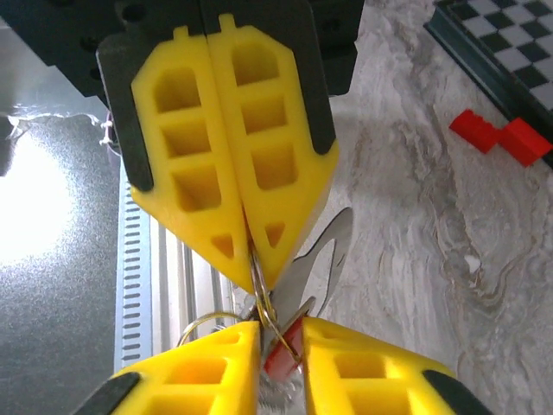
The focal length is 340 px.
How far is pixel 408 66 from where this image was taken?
55.1 centimetres

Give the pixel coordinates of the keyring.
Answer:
(256, 286)

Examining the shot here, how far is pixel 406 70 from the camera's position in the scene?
54.7 centimetres

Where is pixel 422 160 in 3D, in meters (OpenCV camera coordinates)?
(0.202, -0.067, 0.471)

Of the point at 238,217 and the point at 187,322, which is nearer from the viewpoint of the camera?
the point at 238,217

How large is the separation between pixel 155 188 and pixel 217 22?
4.2 cm

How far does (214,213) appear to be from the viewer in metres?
0.08

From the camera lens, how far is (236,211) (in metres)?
0.08

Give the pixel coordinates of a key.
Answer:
[327,255]

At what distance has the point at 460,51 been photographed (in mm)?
543

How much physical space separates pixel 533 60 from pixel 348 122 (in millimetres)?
297

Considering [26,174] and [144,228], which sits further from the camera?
[26,174]

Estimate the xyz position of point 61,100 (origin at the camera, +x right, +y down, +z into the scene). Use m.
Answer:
(-0.325, -0.161, 0.503)

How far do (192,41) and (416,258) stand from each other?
0.39 metres

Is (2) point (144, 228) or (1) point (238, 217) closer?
(1) point (238, 217)

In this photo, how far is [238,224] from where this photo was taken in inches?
3.15

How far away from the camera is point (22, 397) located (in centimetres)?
33.7

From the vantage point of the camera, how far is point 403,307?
383 mm

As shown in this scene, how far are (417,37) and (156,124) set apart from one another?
0.64 meters
